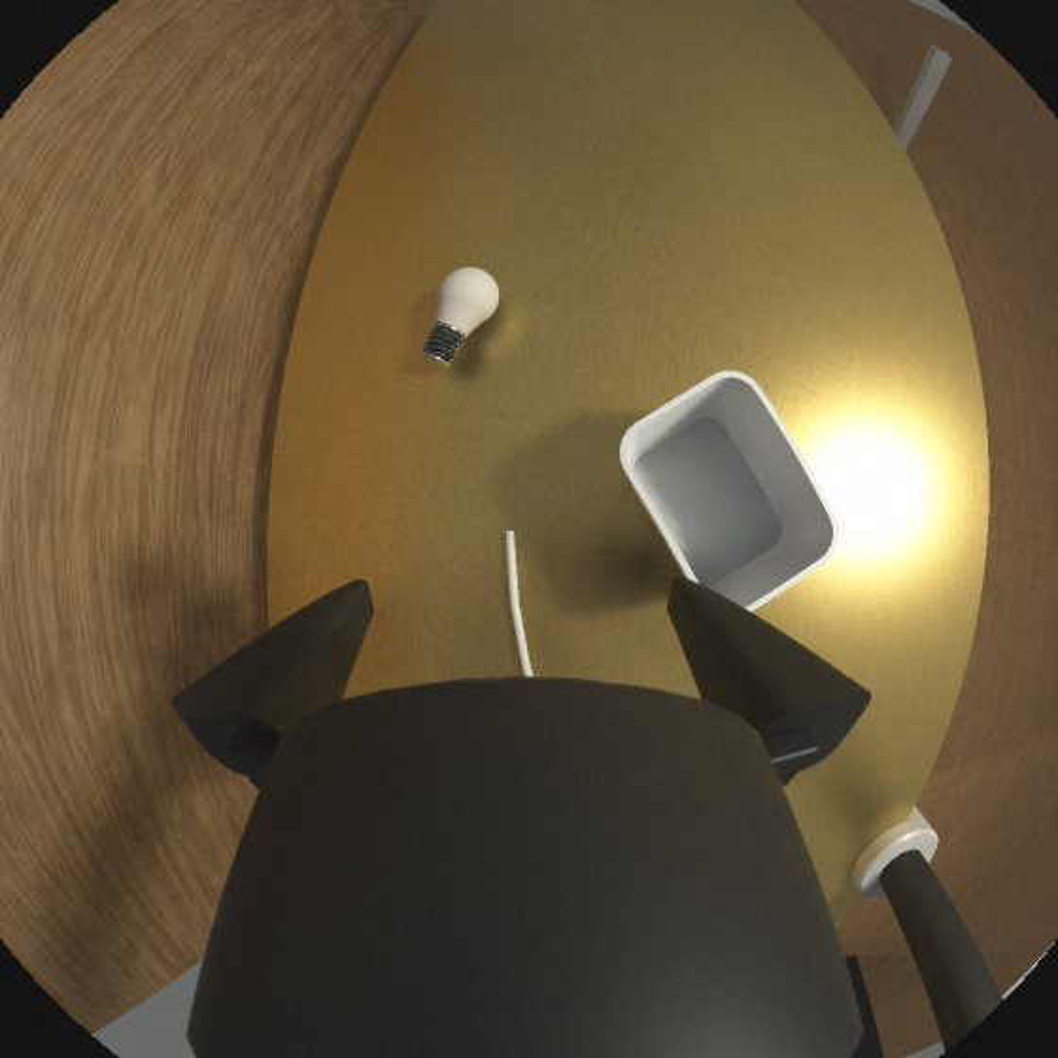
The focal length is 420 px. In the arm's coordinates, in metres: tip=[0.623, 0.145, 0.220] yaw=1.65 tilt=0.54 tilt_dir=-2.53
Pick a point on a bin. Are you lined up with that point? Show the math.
Bin: pixel (730, 490)
Spot straight below the gripper: (592, 553)
Gap right in the image ≈ 0.092 m
Gap up in the image ≈ 0.041 m
Image right, in the arm's axes = (cos(yaw), sin(yaw)) = (cos(1.65), sin(1.65)) = (-0.079, 0.997)
Image up, in the arm's axes = (-sin(yaw), cos(yaw)) = (-0.997, -0.079)
Move = gap right * image right + gap up * image up = 0.092 * (-0.079, 0.997) + 0.041 * (-0.997, -0.079) = (-0.048, 0.088) m
New position = tip + move = (0.623, 0.145) + (-0.048, 0.088) = (0.575, 0.233) m
Distance to move = sqrt((-0.048)^2 + 0.088^2) = 0.100 m
Lined up (within 0.02 m)? 0.100 >= 0.02, so no
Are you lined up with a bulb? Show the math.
Bulb: pixel (460, 312)
Spot straight below the gripper: (592, 553)
Gap right in the image ≈ -0.081 m
Gap up in the image ≈ 0.166 m
Image right, in the arm's axes = (cos(yaw), sin(yaw)) = (cos(1.65), sin(1.65)) = (-0.079, 0.997)
Image up, in the arm's axes = (-sin(yaw), cos(yaw)) = (-0.997, -0.079)
Move = gap right * image right + gap up * image up = -0.081 * (-0.079, 0.997) + 0.166 * (-0.997, -0.079) = (-0.159, -0.094) m
New position = tip + move = (0.623, 0.145) + (-0.159, -0.094) = (0.464, 0.051) m
Distance to move = sqrt((-0.159)^2 + (-0.094)^2) = 0.185 m
Lined up (within 0.02 m)? 0.185 >= 0.02, so no
